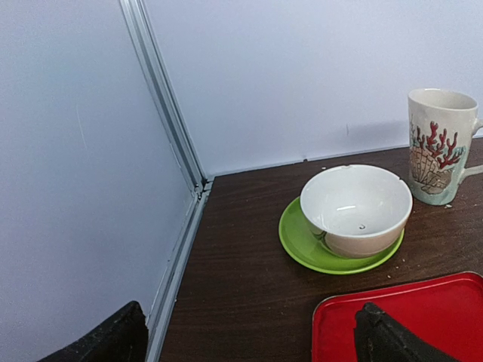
(1) What sign is the red lid's horizontal offset from centre if rightward counts as positive, positive or negative?
Solution: positive
(2) Sorting the image centre and the red lid by x ascending, which comes first, the centre or the object?
Solution: the centre
(3) Using top-left origin pixel coordinates, which of the red lid or the shell-printed mug has the maximum vertical coordinate?
Solution: the red lid
(4) Is the shell-printed mug neither right of the centre nor in the exact middle of the photo?
Solution: no
